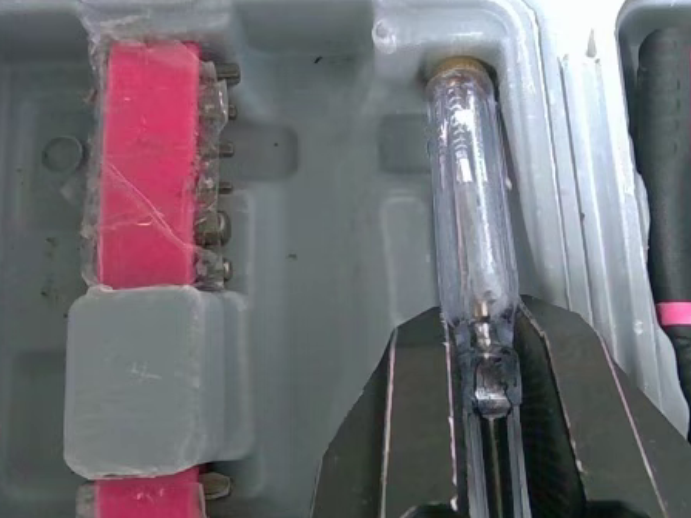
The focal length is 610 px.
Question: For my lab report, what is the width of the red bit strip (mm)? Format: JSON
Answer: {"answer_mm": 16}

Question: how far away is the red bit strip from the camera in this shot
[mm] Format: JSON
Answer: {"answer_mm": 105}

